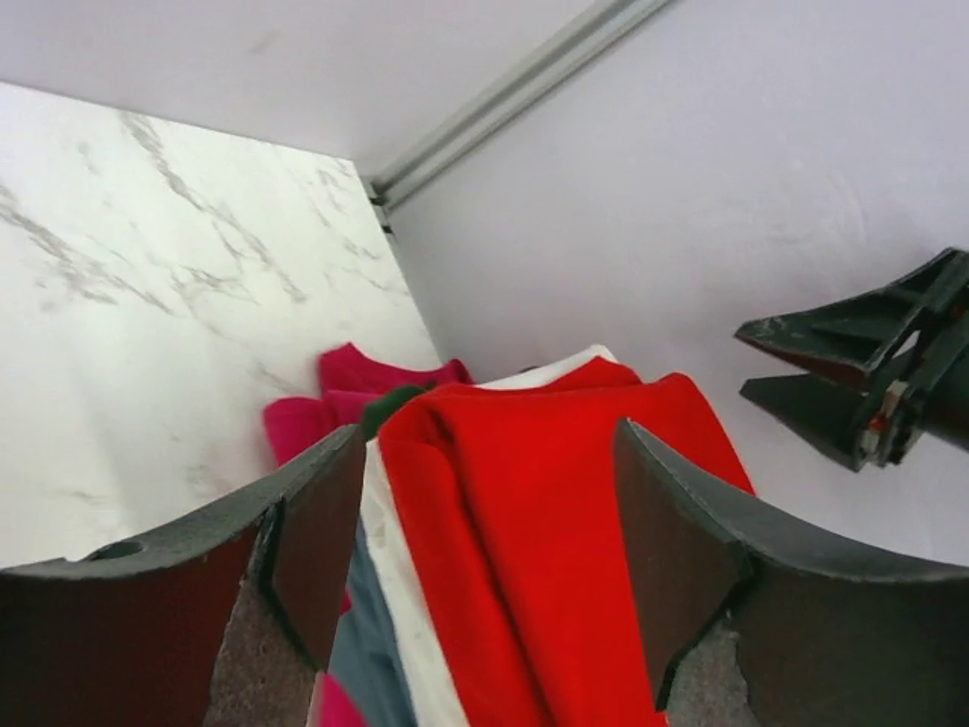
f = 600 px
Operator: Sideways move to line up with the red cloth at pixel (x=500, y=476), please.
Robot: right 0.5 centimetres
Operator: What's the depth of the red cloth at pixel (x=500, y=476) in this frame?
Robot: 22.7 centimetres
